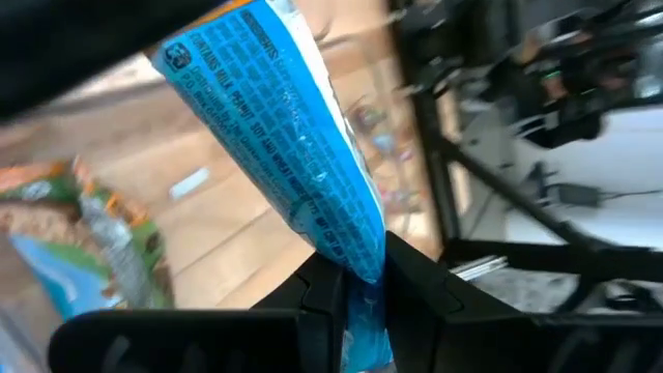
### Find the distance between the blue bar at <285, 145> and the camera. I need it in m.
0.070 m.

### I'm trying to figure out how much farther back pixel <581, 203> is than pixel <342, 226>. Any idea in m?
3.559 m.

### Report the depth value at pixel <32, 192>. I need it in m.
0.165 m.

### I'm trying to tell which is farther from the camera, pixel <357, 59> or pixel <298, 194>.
Pixel <357, 59>.

